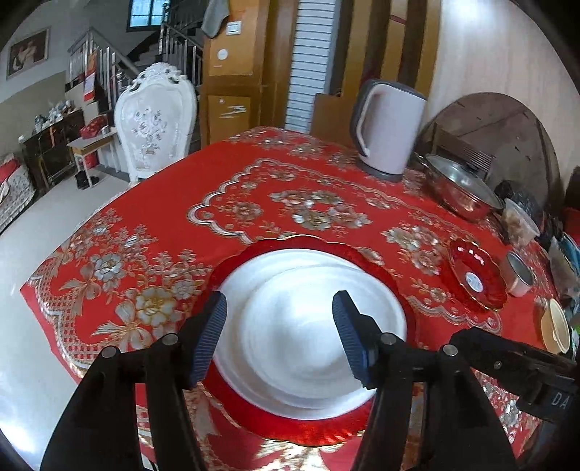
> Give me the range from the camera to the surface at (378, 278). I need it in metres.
0.205
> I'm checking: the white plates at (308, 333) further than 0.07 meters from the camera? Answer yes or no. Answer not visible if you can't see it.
Yes.
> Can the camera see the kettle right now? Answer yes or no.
Yes.
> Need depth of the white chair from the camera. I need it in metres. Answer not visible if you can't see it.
0.726
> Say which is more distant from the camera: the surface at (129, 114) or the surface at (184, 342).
surface at (129, 114)
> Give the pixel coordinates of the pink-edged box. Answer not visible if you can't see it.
not visible
